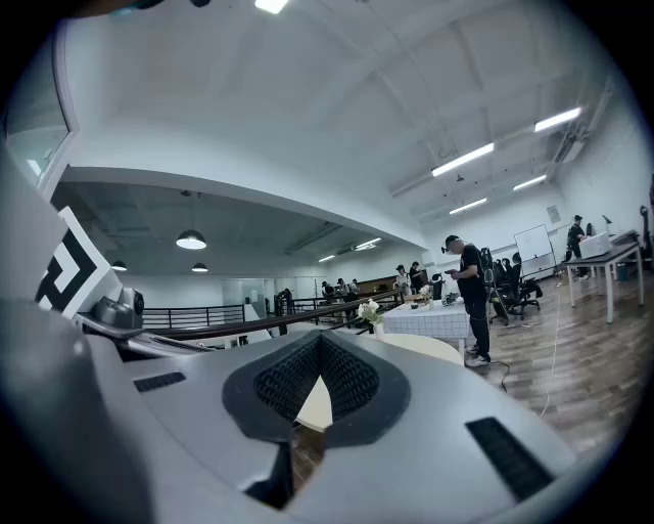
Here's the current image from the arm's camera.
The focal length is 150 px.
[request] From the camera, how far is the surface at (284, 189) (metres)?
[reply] 1.496 m
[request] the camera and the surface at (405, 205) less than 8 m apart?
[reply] yes
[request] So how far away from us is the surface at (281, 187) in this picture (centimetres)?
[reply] 147.4 cm
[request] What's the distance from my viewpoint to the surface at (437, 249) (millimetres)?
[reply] 4851 mm
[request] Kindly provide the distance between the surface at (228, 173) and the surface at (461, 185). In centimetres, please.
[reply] 536.7 cm
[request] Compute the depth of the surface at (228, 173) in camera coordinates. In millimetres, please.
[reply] 1129 mm
